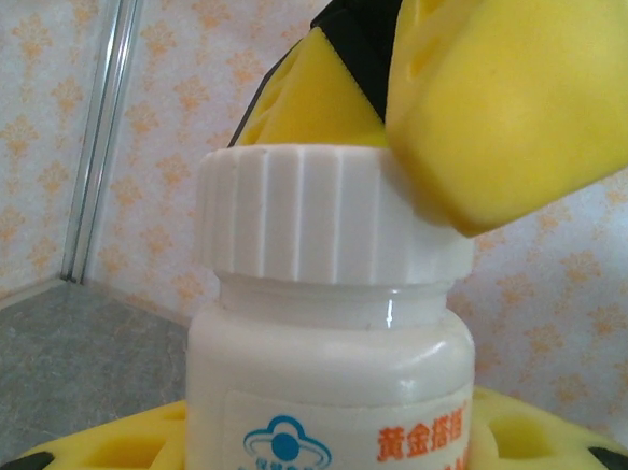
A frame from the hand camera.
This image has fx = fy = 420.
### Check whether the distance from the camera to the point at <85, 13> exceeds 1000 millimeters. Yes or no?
no

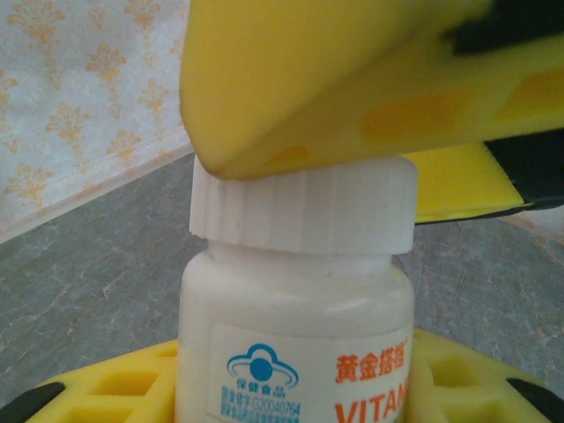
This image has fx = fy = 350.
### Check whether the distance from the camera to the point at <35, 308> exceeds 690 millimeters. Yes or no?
no

